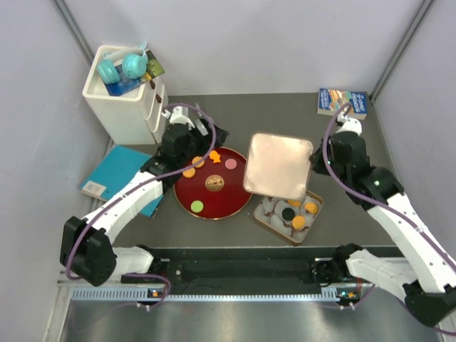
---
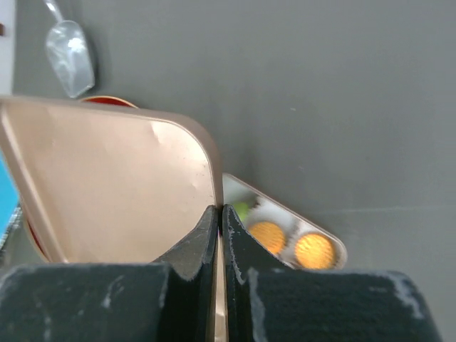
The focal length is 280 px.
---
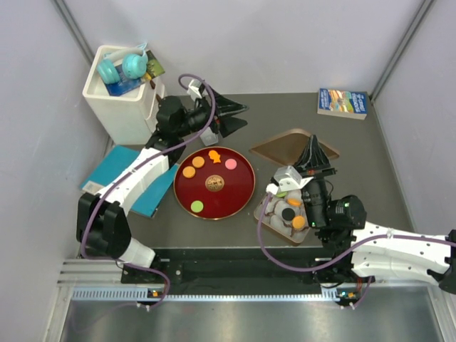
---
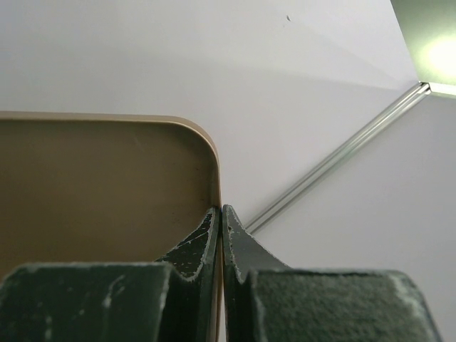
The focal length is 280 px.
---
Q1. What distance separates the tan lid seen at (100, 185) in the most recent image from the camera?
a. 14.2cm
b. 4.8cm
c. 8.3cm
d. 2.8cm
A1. a

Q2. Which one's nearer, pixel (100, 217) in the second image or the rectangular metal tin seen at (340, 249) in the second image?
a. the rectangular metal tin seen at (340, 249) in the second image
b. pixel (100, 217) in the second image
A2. b

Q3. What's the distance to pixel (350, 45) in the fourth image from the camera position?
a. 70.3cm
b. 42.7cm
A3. a

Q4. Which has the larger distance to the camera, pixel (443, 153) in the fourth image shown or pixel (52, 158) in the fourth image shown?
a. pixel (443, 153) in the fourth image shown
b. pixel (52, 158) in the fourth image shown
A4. a

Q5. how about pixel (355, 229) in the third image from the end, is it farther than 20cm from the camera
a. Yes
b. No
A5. a

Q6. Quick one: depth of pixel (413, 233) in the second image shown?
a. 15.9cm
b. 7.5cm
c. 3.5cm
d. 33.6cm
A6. d

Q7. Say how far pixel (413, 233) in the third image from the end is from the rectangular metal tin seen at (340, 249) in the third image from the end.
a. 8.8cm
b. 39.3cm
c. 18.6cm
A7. a

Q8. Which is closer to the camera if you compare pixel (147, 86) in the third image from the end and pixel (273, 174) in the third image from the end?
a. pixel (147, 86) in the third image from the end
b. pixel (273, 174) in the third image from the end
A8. b

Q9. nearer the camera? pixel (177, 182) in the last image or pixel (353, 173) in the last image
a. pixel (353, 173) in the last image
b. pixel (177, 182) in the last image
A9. b

